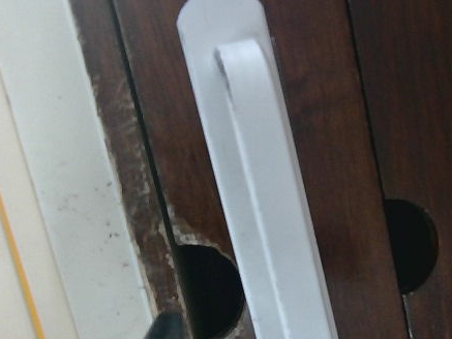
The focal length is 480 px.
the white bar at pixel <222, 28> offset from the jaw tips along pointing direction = 2.1 centimeters
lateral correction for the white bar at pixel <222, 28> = Left
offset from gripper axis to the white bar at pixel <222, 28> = Left: 3.3 centimeters; up: 9.2 centimeters
